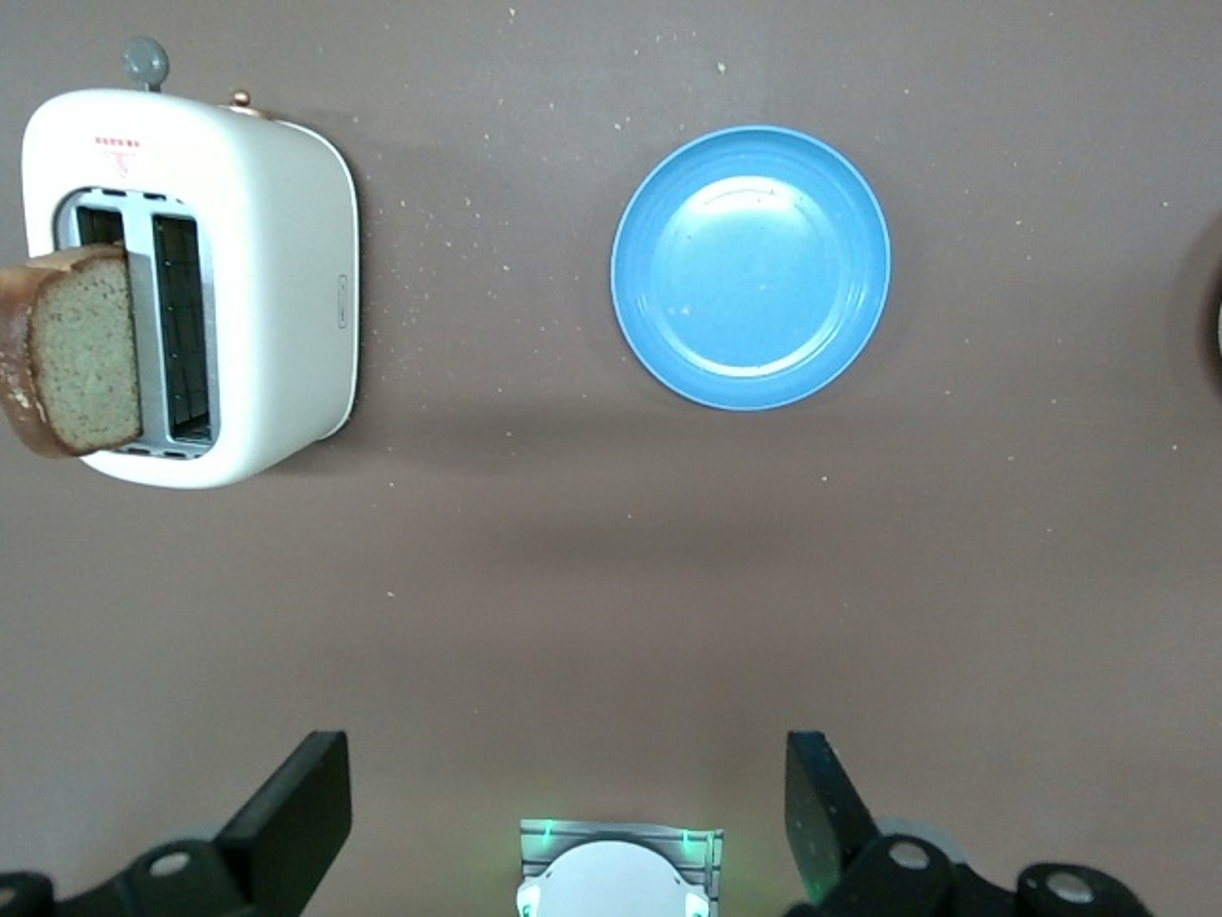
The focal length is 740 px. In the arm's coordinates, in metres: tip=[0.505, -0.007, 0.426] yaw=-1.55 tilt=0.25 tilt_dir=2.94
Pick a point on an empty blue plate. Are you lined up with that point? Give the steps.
Empty blue plate: pixel (751, 268)
Where the gripper would land: (634, 366)
Error right in the picture ≈ 0.088 m
Error up in the picture ≈ 0.073 m
Picture right, in the arm's axes = (cos(yaw), sin(yaw)) = (cos(-1.55), sin(-1.55)) = (0.021, -1.000)
Picture up, in the arm's axes = (-sin(yaw), cos(yaw)) = (1.000, 0.021)
Move = error right × picture right + error up × picture up = 0.088 × (0.021, -1.000) + 0.073 × (1.000, 0.021) = (0.075, -0.086) m
Target = tip + move = (0.505, -0.007) + (0.075, -0.086) = (0.580, -0.093) m
Distance to move = √(0.075² + (-0.086)²) = 0.114 m
Lined up (within 0.02 m)? 0.114 ≥ 0.02, so no
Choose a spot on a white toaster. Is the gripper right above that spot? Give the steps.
White toaster: pixel (256, 289)
Where the gripper would land: (634, 366)
Error right in the picture ≈ -0.207 m
Error up in the picture ≈ 0.076 m
Picture right, in the arm's axes = (cos(yaw), sin(yaw)) = (cos(-1.55), sin(-1.55)) = (0.021, -1.000)
Picture up, in the arm's axes = (-sin(yaw), cos(yaw)) = (1.000, 0.021)
Move = error right × picture right + error up × picture up = -0.207 × (0.021, -1.000) + 0.076 × (1.000, 0.021) = (0.072, 0.209) m
Target = tip + move = (0.505, -0.007) + (0.072, 0.209) = (0.577, 0.202) m
Distance to move = √(0.072² + 0.209²) = 0.221 m
Lined up (within 0.02 m)? 0.221 ≥ 0.02, so no
